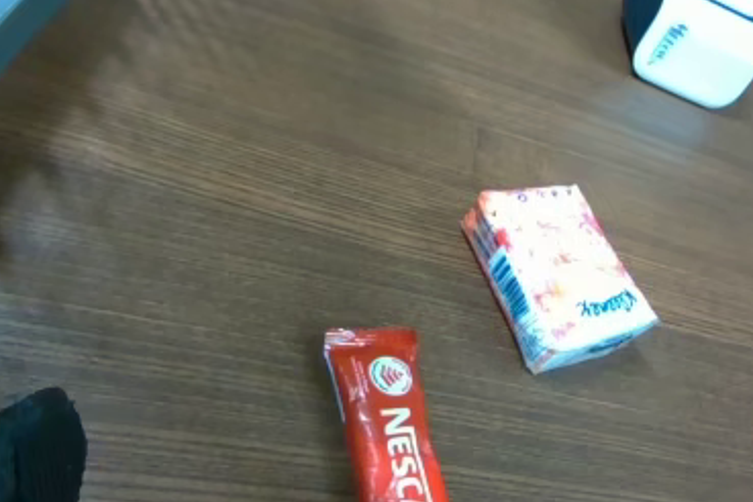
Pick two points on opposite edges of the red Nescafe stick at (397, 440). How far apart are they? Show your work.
Actual span ≈ 2.4 cm
Edge pixels: (351, 450), (427, 434)
Apparent span = √((427 - 351)² + (450 - 434)²) = 78 px
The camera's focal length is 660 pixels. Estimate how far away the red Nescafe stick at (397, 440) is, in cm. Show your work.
Distance = focal length · actual span / apparent span = 660 · 2.4 / 78 = 20.3 cm
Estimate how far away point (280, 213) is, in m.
0.262
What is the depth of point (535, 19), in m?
0.470
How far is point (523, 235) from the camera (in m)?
0.268
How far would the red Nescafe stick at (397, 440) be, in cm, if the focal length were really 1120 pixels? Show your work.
Distance = focal length · actual span / apparent span = 1120 · 2.4 / 78 = 34.5 cm
